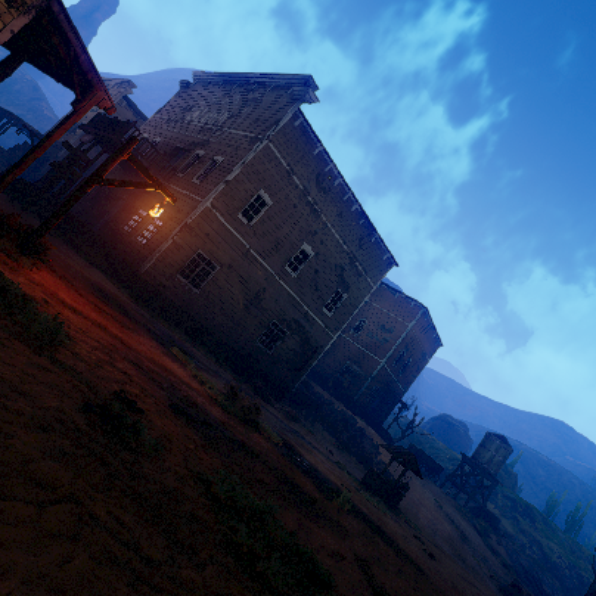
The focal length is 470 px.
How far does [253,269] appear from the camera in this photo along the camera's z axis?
2338cm

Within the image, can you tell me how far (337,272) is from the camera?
2675 cm

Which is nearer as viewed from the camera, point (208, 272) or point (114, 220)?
point (208, 272)

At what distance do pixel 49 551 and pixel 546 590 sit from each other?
1783 inches

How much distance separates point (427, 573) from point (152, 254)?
15362mm

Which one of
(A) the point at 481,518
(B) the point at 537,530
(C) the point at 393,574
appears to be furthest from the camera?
(B) the point at 537,530

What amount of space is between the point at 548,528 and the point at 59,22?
59169 millimetres

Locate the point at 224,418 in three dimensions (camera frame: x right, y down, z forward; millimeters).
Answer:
(-1574, 2631, 10763)

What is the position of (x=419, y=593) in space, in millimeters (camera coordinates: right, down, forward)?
(2267, 5406, 8737)

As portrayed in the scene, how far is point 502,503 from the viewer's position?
49285 mm

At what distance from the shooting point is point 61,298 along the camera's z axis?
31.1 feet

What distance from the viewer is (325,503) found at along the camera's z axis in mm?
10000

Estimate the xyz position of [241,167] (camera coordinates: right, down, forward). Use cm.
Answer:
(-245, -586, 2103)

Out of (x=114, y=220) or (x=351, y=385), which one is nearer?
(x=114, y=220)

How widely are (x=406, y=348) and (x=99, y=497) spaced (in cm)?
3971

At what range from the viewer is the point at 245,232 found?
22.4 meters

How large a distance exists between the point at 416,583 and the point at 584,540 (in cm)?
7643

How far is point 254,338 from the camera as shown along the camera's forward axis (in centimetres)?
2498

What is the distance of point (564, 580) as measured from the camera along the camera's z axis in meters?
41.5

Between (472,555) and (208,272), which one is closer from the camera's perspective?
(208,272)

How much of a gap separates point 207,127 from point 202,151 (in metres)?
2.40

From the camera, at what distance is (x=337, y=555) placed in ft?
23.2

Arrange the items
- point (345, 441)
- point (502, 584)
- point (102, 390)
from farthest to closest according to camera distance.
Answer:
point (345, 441) → point (502, 584) → point (102, 390)
